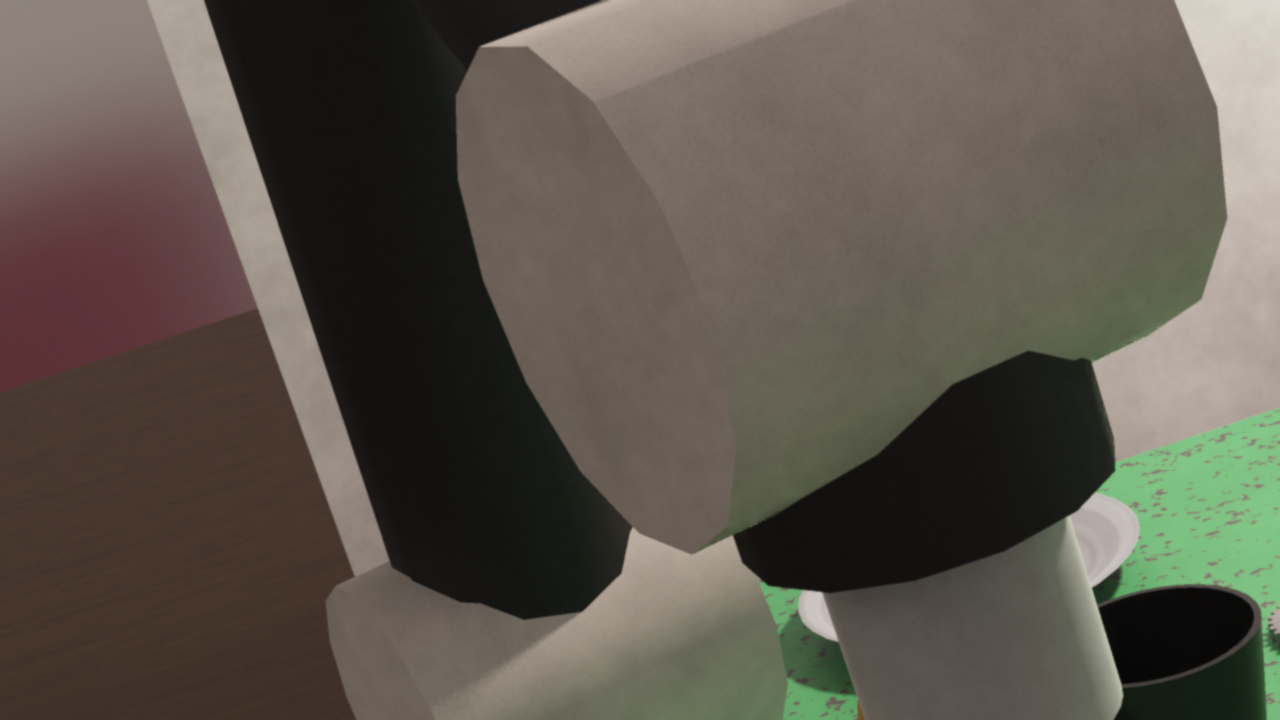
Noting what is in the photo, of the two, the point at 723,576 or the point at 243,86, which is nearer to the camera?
the point at 243,86

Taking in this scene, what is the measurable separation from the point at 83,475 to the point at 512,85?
171.12 inches

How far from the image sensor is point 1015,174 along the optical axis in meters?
0.455

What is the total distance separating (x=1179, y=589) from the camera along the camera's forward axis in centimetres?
101.7

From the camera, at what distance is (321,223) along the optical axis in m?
0.730

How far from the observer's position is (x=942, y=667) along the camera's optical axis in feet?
1.640

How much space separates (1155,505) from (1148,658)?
0.966 feet

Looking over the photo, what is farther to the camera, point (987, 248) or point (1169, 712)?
point (1169, 712)

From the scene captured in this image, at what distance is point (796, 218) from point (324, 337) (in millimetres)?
345

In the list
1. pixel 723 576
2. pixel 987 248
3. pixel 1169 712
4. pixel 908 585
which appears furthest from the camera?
pixel 1169 712

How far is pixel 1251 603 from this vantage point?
98.2 centimetres

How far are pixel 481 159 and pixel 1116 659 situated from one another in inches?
23.59

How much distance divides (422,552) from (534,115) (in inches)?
12.88

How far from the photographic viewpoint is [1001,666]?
0.499 metres

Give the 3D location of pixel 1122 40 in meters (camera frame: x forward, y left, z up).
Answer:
(0.466, -0.093, 0.062)

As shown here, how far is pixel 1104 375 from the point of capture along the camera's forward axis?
1706 mm

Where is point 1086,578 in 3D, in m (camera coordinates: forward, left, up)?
(0.516, -0.095, -0.047)

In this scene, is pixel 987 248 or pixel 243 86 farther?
pixel 243 86

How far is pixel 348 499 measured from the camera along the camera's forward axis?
166.5 cm

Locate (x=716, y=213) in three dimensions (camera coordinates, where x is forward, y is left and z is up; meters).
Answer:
(0.432, -0.014, 0.026)

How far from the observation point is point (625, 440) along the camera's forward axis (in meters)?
0.489

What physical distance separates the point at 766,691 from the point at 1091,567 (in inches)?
18.63

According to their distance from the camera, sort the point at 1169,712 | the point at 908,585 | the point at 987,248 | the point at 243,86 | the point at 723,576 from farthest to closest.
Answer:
the point at 1169,712, the point at 723,576, the point at 243,86, the point at 908,585, the point at 987,248
